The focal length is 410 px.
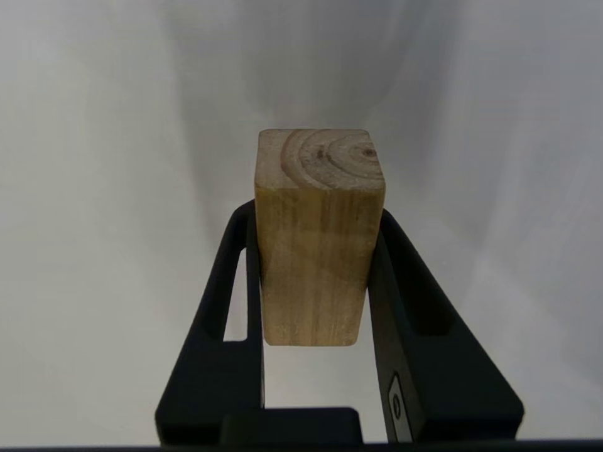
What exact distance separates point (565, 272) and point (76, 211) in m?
0.21

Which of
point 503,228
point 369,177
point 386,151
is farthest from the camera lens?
point 503,228

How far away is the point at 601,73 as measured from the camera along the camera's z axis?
13.1 cm

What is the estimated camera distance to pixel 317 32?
0.12 m

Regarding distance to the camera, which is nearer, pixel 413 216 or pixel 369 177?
pixel 369 177

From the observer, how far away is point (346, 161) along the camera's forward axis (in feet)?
0.32

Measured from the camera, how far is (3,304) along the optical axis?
0.592ft

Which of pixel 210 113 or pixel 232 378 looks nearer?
pixel 232 378

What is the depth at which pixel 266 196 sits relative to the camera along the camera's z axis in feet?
0.30

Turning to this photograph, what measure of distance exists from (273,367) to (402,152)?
0.14 metres

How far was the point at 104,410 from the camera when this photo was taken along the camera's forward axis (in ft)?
0.78

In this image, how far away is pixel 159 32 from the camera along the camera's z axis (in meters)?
0.12

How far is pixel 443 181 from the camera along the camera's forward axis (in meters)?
0.15

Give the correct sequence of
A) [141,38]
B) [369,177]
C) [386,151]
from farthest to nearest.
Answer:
1. [386,151]
2. [141,38]
3. [369,177]

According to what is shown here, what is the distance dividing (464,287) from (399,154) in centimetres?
7.9

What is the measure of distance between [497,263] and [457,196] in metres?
0.04

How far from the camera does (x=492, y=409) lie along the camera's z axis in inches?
2.50

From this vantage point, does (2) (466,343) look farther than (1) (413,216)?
No

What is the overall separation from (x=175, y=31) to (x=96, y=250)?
0.10 m

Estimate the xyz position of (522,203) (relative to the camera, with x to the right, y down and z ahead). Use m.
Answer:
(0.085, -0.009, 0.160)

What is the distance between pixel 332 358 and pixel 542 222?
119 mm

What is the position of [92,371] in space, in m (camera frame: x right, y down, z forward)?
(-0.114, 0.080, 0.214)

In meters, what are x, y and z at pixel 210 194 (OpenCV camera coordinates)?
(-0.034, -0.012, 0.151)
